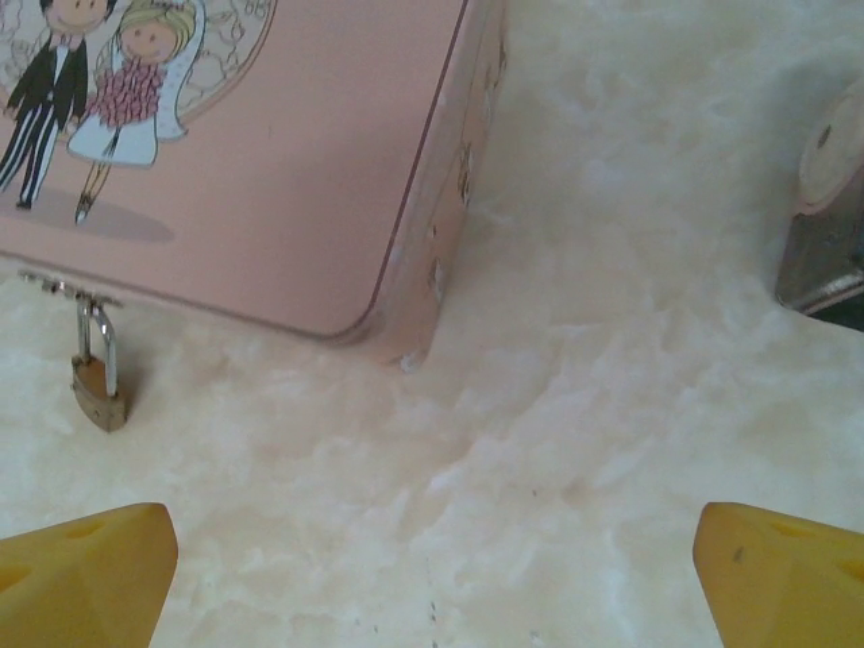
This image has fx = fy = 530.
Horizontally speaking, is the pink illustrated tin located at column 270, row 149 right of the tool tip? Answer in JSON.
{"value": false}
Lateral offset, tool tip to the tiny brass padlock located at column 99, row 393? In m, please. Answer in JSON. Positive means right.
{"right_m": -0.146}
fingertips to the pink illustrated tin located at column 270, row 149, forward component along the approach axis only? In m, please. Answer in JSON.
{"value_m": 0.108}
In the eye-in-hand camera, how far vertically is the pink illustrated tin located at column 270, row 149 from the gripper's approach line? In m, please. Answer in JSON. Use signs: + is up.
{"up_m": 0.051}
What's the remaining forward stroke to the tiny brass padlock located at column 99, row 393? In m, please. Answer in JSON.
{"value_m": 0.127}
